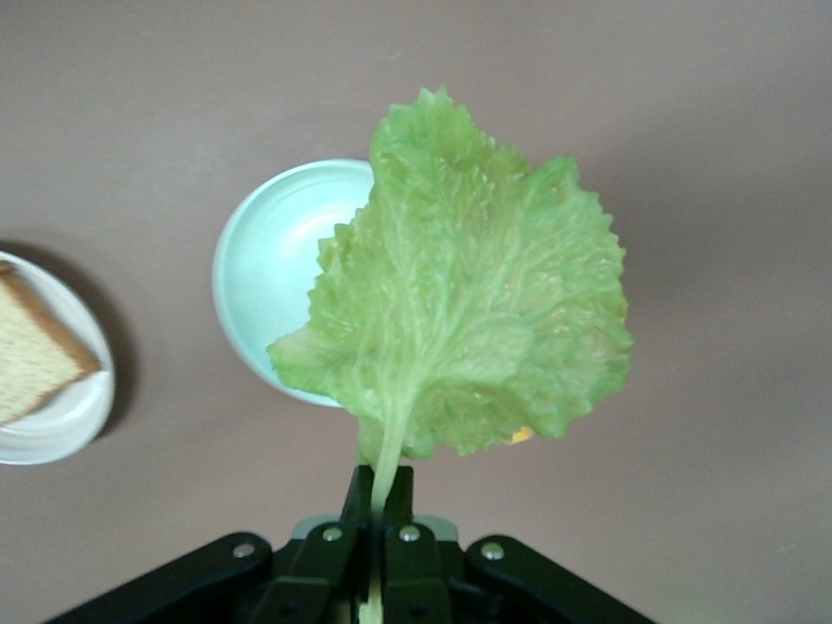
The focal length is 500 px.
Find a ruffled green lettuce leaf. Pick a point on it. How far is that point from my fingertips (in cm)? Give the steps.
Where the fingertips would meet: at (386, 497), depth ≈ 16.4 cm
Ruffled green lettuce leaf: at (468, 312), depth ≈ 15.2 cm
Forward = object depth - fingertip depth = 15.2 - 16.4 = -1.2 cm
Right of the fingertips ≈ 2.6 cm
Down from the fingertips ≈ -6.0 cm
Distance = √(forward² + right² + down²) = √((-1.2)² + 2.6² + (-6.0)²) = 6.6 cm
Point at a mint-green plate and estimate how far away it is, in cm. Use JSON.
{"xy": [265, 285], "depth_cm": 41.0}
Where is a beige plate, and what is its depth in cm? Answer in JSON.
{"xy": [65, 404], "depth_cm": 44.6}
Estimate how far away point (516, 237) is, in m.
0.16
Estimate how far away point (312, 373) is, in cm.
15.7
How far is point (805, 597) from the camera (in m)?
0.51
